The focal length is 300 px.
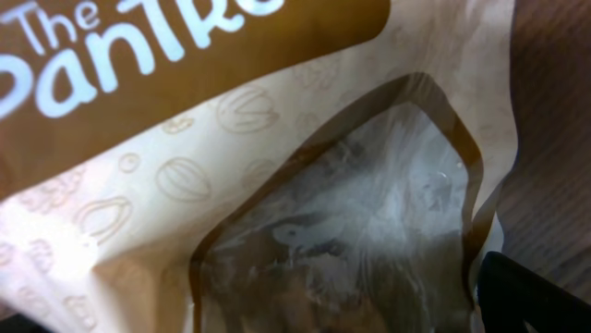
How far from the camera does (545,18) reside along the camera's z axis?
0.078 metres

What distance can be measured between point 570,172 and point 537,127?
0.067ft

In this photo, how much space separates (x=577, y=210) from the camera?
0.321 feet

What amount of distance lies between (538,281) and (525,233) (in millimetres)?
36

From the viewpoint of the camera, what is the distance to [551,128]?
8.8cm

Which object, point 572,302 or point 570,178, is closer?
point 572,302

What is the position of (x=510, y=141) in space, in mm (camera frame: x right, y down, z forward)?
(63, -8, 89)

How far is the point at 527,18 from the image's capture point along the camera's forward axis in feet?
0.255

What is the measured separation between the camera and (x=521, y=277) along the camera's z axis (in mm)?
73

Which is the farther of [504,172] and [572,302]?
[504,172]

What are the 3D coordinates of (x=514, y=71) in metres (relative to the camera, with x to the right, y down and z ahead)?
(0.060, -0.026, 0.082)

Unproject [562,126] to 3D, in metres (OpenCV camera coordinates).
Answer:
(0.078, -0.012, 0.088)

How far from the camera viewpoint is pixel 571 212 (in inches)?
3.86

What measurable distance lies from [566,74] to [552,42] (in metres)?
0.010

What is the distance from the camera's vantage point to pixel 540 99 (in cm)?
8.5

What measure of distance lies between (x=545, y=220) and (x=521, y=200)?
1.3 cm

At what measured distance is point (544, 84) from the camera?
0.274ft

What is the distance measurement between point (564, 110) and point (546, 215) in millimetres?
35

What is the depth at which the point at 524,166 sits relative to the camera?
92mm
